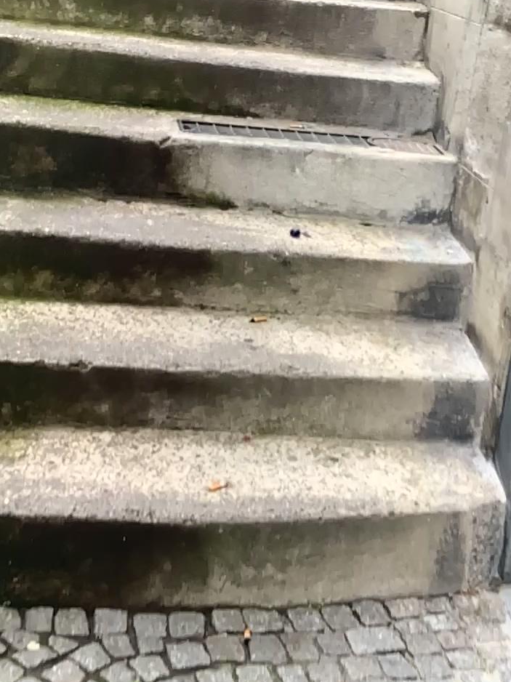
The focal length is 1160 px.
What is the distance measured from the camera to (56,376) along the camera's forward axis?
2.33 meters

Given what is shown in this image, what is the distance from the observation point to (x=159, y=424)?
2.33 meters

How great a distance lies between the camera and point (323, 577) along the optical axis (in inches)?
86.2

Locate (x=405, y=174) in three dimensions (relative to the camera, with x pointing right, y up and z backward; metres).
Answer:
(0.37, 0.42, -2.86)

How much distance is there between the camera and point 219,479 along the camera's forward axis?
7.18 feet

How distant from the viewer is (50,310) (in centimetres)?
241

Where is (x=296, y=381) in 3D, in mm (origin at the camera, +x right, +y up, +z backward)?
(84, -83, -2424)

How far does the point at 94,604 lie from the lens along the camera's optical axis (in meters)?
2.09

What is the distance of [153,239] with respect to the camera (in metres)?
2.59

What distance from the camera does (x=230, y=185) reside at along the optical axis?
109 inches

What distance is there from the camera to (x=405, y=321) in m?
2.60
